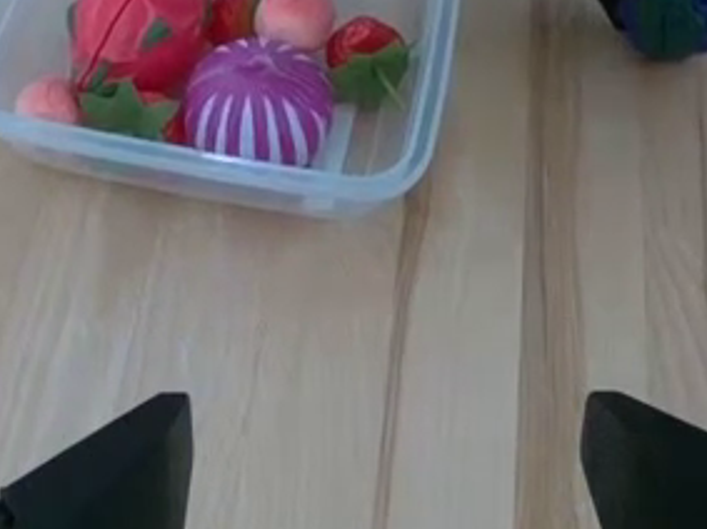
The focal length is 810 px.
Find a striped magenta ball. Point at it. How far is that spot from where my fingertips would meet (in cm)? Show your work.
Where the fingertips would meet: pixel (393, 435), depth ≈ 11.0 cm
Striped magenta ball: pixel (258, 91), depth ≈ 28.3 cm
Forward = object depth - fingertip depth = 28.3 - 11.0 = 17.3 cm
Right of the fingertips ≈ -3.1 cm
Down from the fingertips ≈ -9.0 cm
Total distance = sqrt(forward^2 + right^2 + down^2) = sqrt(17.3^2 + (-3.1)^2 + (-9.0)^2) = 19.7 cm
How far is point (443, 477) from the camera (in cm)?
27.7
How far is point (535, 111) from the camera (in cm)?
33.7
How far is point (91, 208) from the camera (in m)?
0.314
